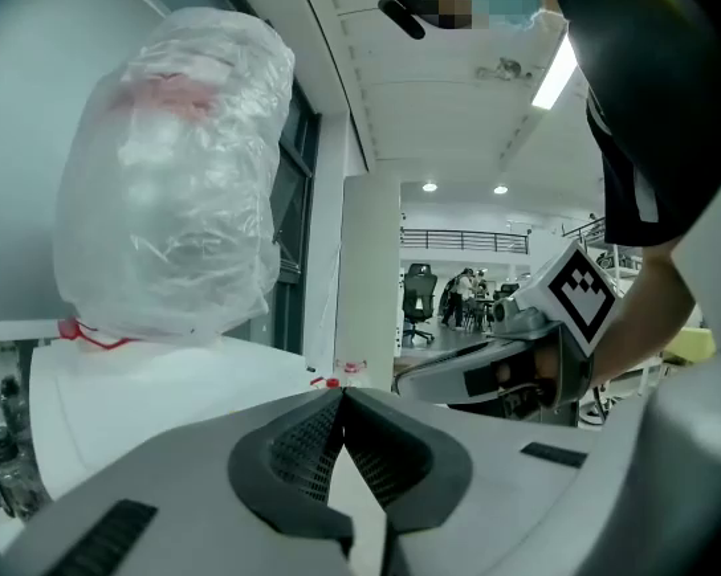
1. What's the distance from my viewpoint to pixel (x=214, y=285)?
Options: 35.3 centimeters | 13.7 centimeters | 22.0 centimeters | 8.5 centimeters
13.7 centimeters
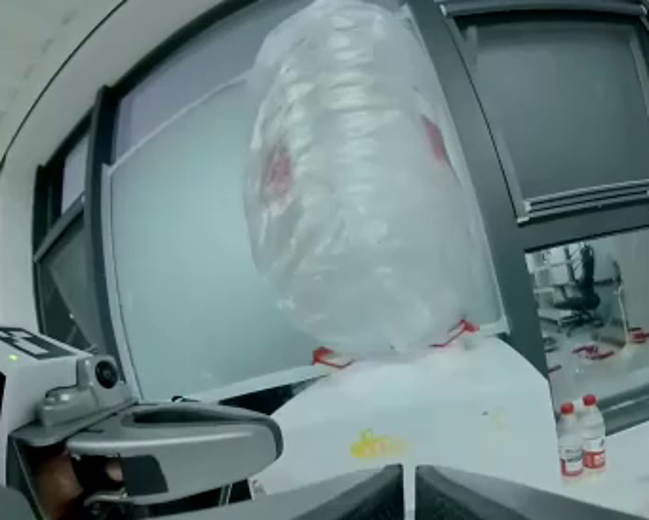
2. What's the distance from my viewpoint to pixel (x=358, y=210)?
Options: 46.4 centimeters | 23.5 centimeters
23.5 centimeters
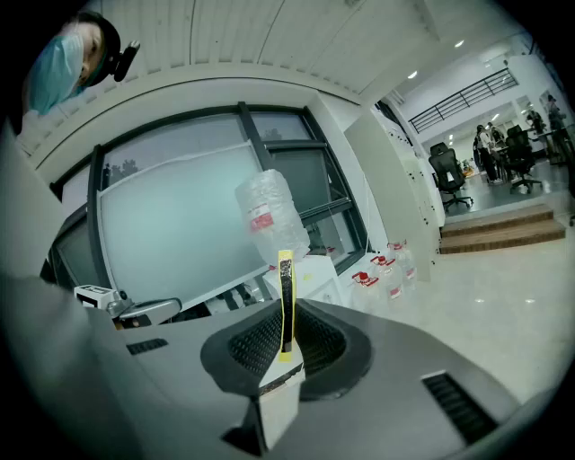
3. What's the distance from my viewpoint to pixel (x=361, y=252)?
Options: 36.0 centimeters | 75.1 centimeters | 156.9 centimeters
156.9 centimeters
